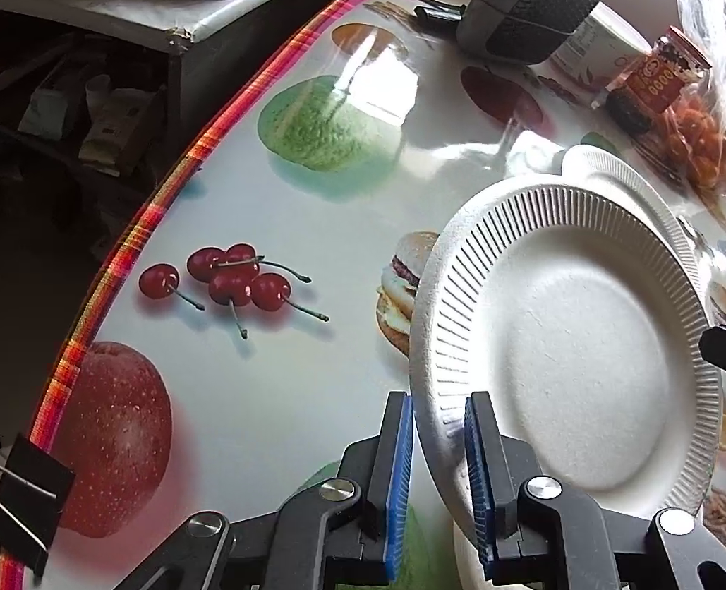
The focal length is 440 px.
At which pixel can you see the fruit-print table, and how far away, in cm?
(296, 217), 21.4 cm

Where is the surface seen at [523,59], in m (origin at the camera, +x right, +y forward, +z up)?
(0.148, 0.356, 0.231)

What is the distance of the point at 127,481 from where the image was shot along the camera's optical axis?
0.457 ft

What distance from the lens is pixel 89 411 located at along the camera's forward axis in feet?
0.478

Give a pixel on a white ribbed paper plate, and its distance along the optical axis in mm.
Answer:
[578,337], 163 mm

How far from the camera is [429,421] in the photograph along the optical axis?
12.0 centimetres

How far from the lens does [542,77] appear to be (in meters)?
0.388

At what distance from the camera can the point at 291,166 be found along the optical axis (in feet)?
0.746

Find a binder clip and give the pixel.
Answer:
[21, 492]

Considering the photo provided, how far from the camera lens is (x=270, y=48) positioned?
1.506ft

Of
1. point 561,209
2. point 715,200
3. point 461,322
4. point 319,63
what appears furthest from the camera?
point 715,200

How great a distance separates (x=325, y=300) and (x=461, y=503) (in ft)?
0.370

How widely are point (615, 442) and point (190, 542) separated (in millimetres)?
164

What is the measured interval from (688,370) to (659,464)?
0.179 feet

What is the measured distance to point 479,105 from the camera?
314 mm

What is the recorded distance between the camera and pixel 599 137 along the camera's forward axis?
364 mm

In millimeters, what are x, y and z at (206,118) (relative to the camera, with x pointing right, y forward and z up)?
(-175, 420, 187)

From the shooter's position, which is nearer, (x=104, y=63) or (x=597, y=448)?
(x=597, y=448)

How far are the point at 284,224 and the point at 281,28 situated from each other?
0.380m

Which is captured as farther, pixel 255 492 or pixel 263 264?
pixel 263 264
